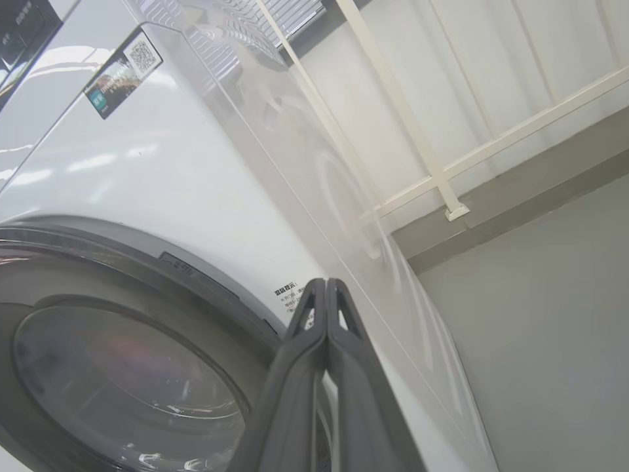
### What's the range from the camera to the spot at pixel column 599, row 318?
597 mm from the camera.

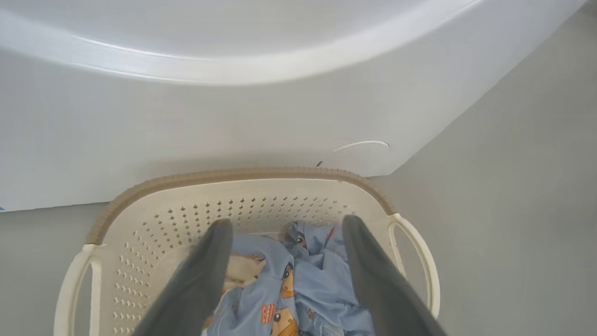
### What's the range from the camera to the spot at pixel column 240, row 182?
290 mm from the camera.

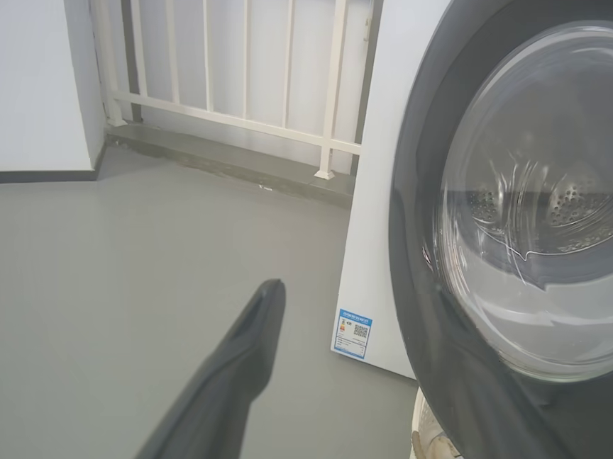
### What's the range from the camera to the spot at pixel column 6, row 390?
622 mm from the camera.

